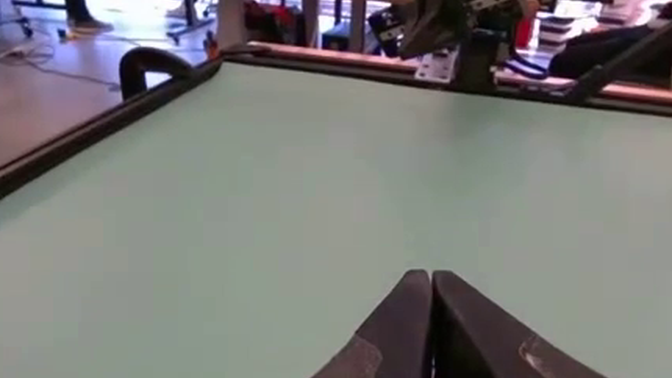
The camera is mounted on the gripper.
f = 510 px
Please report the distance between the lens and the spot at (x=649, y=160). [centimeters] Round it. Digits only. 53
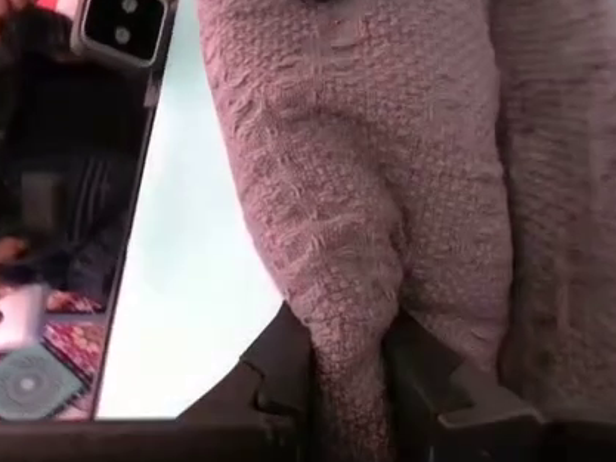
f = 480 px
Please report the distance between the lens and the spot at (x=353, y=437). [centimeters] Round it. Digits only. 8
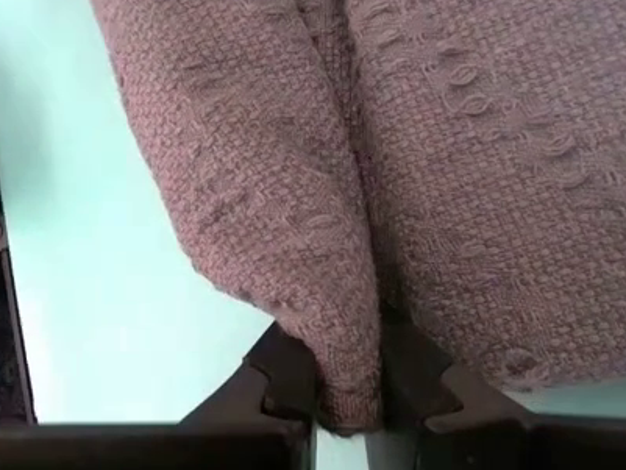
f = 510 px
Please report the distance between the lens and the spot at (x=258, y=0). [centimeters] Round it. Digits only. 11
